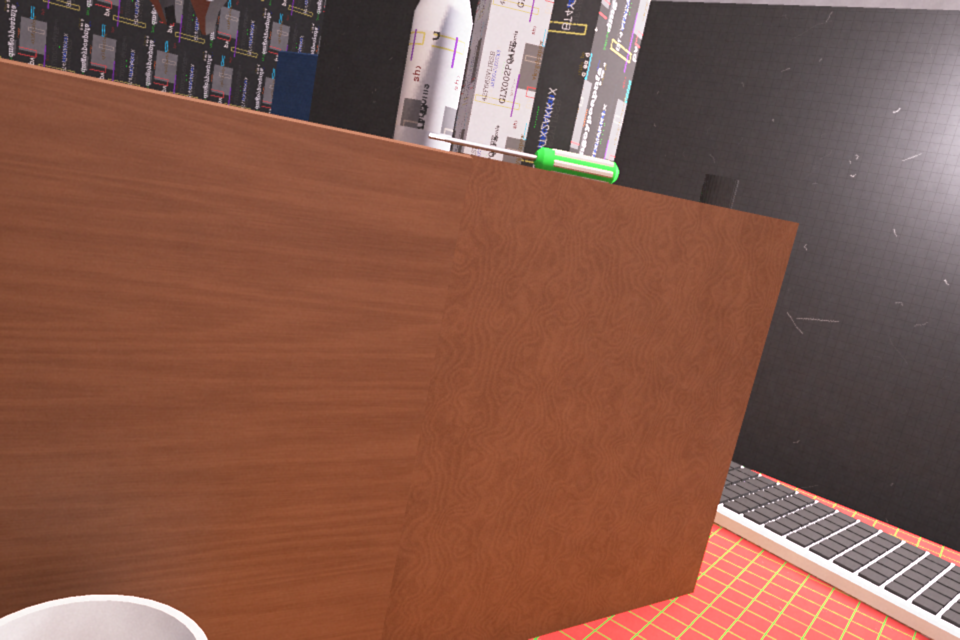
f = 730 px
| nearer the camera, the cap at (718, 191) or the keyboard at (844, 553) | the cap |
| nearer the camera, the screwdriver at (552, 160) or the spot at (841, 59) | the screwdriver at (552, 160) |
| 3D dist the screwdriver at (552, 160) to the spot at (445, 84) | 17.4 cm |
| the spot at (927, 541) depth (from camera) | 68.2 cm |
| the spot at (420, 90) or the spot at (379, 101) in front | the spot at (420, 90) |
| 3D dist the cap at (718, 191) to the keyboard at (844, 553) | 32.8 cm |
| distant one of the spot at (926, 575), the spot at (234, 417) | the spot at (926, 575) |
